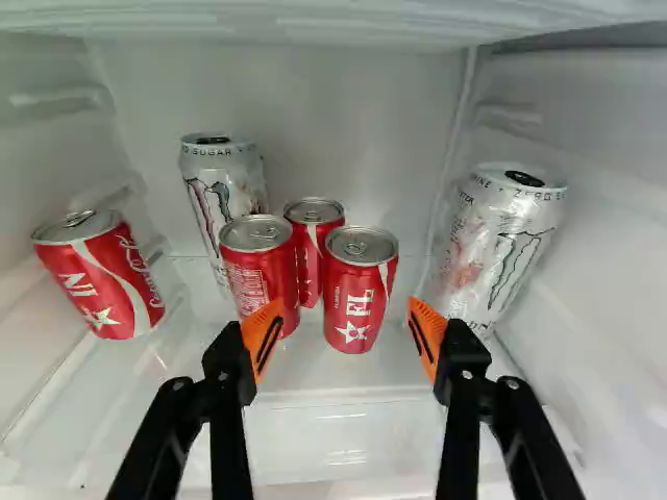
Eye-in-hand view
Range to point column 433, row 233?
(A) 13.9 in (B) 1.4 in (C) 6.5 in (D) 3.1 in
(A)
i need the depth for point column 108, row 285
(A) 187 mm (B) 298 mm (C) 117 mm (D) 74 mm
(A)
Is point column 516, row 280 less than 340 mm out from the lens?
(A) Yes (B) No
(A)
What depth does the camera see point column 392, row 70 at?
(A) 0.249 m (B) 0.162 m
(A)
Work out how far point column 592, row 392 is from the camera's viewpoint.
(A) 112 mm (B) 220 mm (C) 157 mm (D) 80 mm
(C)
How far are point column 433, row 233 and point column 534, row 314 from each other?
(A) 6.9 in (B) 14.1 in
(A)
